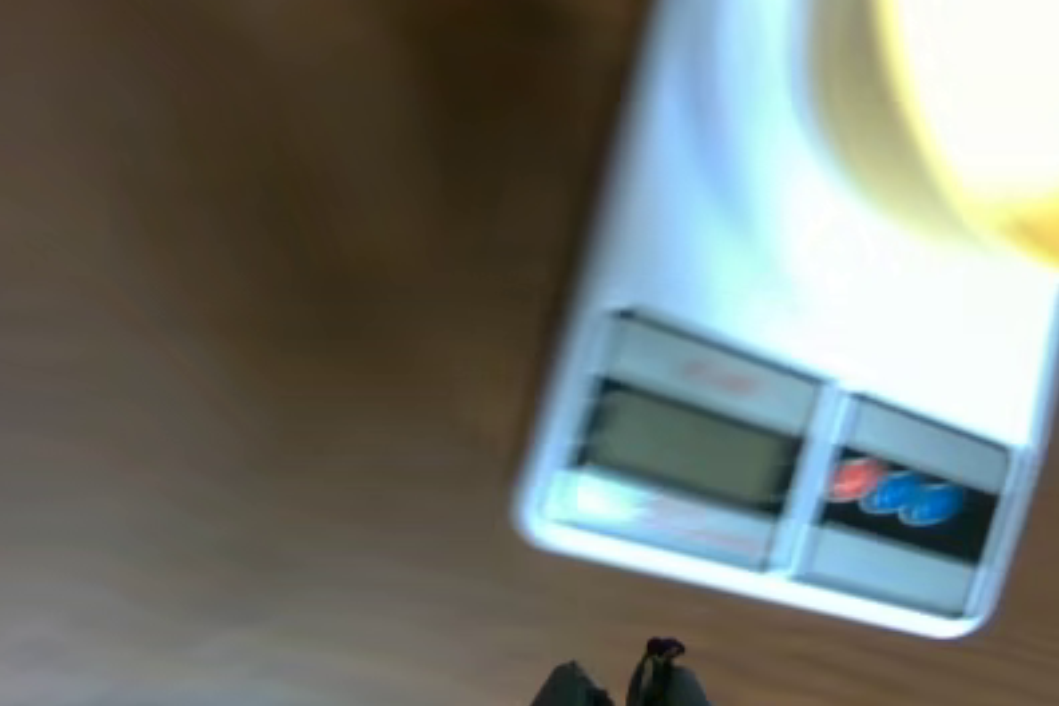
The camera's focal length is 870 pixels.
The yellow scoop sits 23.5 cm from the camera.
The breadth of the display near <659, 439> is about 2.1 cm.
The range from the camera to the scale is 23.4 cm.
